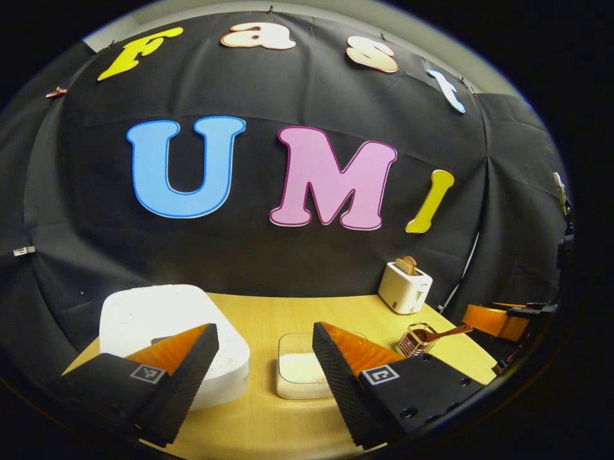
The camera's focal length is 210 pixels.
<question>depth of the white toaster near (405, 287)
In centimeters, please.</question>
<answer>That's 66.8 centimeters.</answer>
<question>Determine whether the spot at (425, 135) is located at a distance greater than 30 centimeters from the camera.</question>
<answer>Yes</answer>
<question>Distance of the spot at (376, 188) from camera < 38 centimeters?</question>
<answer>No</answer>
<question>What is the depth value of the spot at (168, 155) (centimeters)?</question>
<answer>About 40.6 centimeters.</answer>
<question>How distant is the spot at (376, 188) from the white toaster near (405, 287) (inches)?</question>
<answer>I'd say 16.2 inches.</answer>
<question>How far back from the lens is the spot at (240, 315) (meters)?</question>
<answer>Its depth is about 0.581 meters.</answer>
